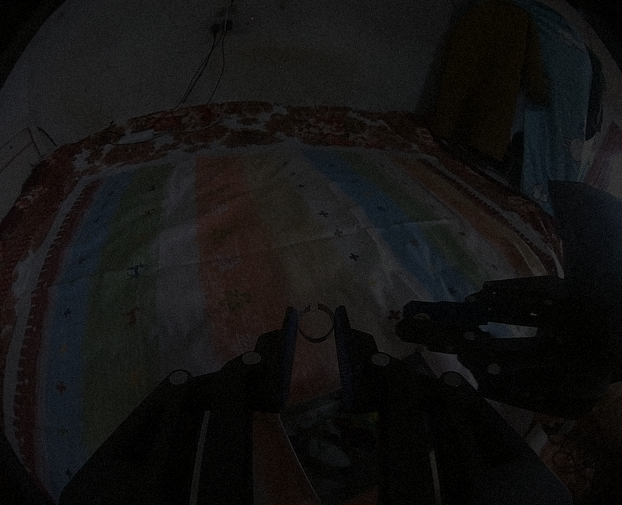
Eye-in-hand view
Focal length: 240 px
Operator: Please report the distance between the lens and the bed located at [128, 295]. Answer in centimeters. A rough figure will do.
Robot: 24
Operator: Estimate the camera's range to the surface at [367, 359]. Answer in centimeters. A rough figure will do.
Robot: 8
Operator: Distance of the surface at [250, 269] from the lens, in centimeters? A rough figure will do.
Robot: 32
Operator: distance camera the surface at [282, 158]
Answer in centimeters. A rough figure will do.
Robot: 61
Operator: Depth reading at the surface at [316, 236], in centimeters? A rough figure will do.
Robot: 39
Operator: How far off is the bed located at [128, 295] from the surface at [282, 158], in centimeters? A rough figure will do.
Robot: 51
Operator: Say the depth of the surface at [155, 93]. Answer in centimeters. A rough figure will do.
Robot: 61
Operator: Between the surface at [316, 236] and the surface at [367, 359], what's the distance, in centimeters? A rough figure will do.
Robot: 32
